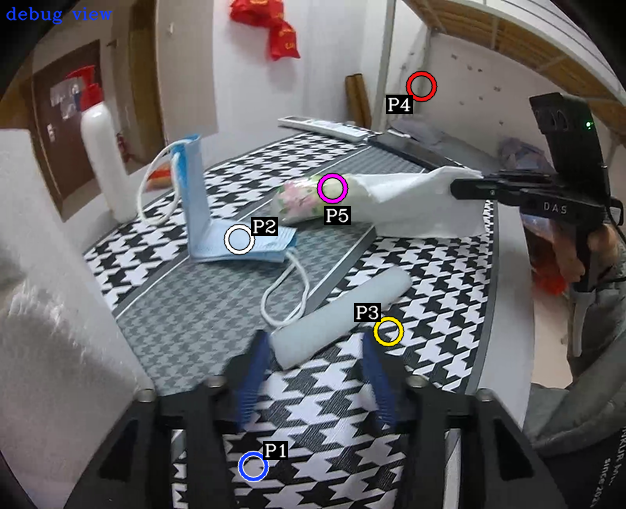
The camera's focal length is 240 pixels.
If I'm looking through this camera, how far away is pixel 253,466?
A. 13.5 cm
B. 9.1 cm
B
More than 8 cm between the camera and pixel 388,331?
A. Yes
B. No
A
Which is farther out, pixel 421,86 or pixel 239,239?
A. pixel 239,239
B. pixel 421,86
B
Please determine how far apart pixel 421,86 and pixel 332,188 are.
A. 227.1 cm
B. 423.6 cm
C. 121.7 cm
A
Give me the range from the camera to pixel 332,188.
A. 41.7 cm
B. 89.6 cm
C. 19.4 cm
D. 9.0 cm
C
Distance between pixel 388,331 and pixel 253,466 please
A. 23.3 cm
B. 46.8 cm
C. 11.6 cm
C
